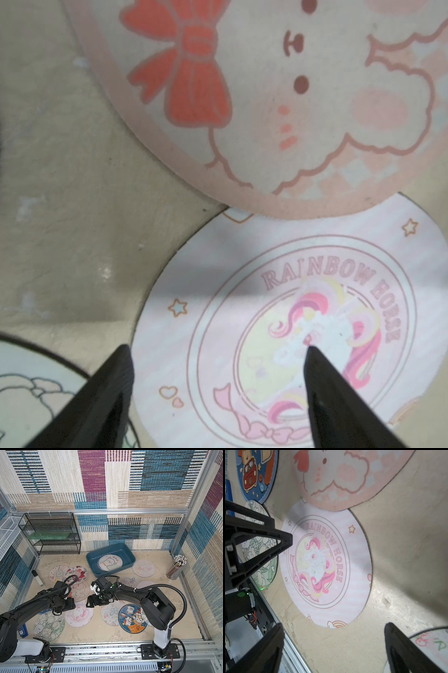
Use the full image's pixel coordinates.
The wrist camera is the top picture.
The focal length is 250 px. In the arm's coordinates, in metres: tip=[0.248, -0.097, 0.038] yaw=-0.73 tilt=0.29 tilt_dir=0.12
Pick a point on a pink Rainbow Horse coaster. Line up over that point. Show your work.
Pink Rainbow Horse coaster: at (296, 311)
Where the gripper would land: (219, 321)
Gap right in the picture ≈ 0.039 m
Gap up in the picture ≈ 0.000 m
Picture right, in the arm's axes = (cos(yaw), sin(yaw)) = (cos(-0.73), sin(-0.73)) = (0.745, -0.667)
Picture up, in the arm's axes = (-sin(yaw), cos(yaw)) = (0.667, 0.745)
Move = gap right * picture right + gap up * picture up = 0.039 * (0.745, -0.667) + 0.000 * (0.667, 0.745) = (0.029, -0.026) m
New position = tip + move = (0.248, -0.097) + (0.029, -0.026) = (0.277, -0.123) m
Length of the move = sqrt(0.029^2 + (-0.026)^2) = 0.039 m
Lined up already (within 0.02 m)? 0.039 >= 0.02, so no
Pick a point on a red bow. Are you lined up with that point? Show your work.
Red bow: at (197, 88)
Where the gripper would land: (219, 321)
Gap right in the picture ≈ -0.006 m
Gap up in the picture ≈ 0.092 m
Picture right, in the arm's axes = (cos(yaw), sin(yaw)) = (cos(-0.73), sin(-0.73)) = (0.745, -0.667)
Picture up, in the arm's axes = (-sin(yaw), cos(yaw)) = (0.667, 0.745)
Move = gap right * picture right + gap up * picture up = -0.006 * (0.745, -0.667) + 0.092 * (0.667, 0.745) = (0.057, 0.073) m
New position = tip + move = (0.248, -0.097) + (0.057, 0.073) = (0.305, -0.024) m
Length of the move = sqrt(0.057^2 + 0.073^2) = 0.093 m
Lined up (within 0.02 m)? 0.093 >= 0.02, so no
